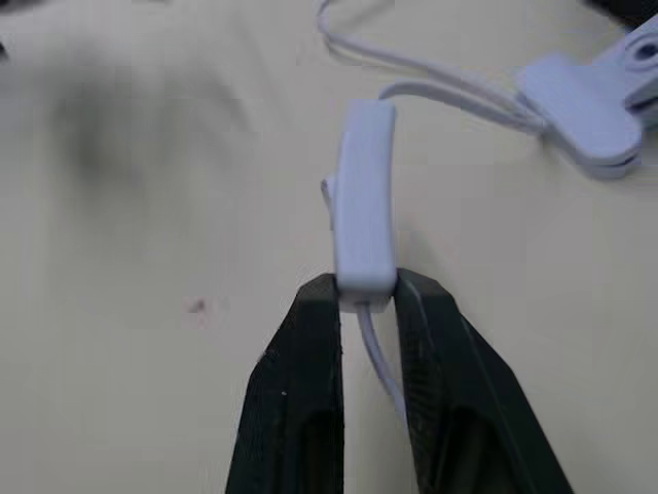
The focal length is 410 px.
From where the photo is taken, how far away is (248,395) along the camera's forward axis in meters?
0.065

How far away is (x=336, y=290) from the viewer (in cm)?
8.8

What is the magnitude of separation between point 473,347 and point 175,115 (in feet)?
0.777

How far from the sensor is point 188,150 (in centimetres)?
23.0

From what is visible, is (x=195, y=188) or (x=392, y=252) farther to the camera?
(x=195, y=188)

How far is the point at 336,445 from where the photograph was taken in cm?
6.3

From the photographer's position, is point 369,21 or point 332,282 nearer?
point 332,282

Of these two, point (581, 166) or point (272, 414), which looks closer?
point (272, 414)

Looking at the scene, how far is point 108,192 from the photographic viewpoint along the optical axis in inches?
8.61

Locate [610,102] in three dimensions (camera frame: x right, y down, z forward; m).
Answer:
(0.128, -0.064, 0.179)

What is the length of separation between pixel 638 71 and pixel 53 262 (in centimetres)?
28.3

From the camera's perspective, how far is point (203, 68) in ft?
0.902

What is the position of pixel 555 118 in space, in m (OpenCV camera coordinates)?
(0.105, -0.058, 0.182)

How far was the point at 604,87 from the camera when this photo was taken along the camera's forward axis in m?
0.183

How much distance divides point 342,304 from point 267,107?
18.0cm

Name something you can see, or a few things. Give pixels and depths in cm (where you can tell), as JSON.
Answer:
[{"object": "cord", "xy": [380, 355]}, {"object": "switch", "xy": [365, 201], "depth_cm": 9.4}]

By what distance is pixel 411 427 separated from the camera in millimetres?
76

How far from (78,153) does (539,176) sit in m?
0.250
